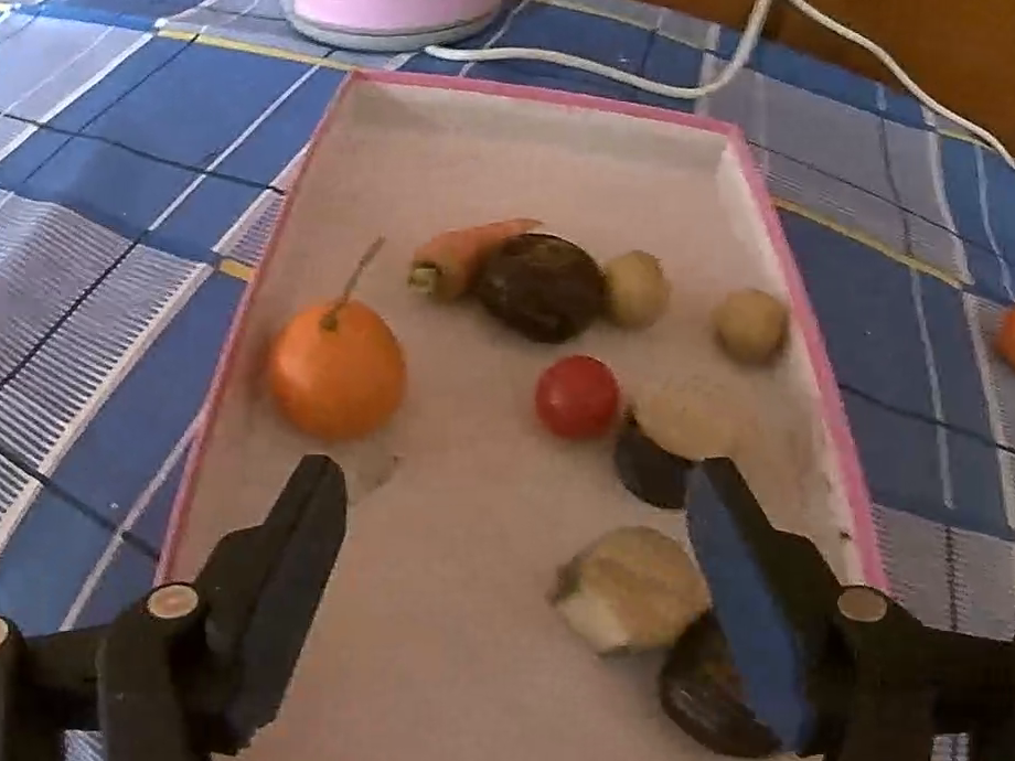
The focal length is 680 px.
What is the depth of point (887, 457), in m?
0.222
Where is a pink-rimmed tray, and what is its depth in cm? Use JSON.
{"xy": [813, 358], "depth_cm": 20.9}
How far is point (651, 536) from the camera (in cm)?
15.9
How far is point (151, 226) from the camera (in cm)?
24.8
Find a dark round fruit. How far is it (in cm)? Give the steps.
Location: (543, 287)
Endpoints: (478, 255), (602, 317)
Span in pixels = √((602 − 478)² + (317 − 255)²) = 139 px
True span ≈ 4.7 cm
Depth = focal length × true span / span in pixels = 680 × 4.7 / 139 = 23.0 cm
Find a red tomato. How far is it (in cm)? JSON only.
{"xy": [578, 397], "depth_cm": 19.2}
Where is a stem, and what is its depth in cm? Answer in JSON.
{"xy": [331, 318], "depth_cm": 18.0}
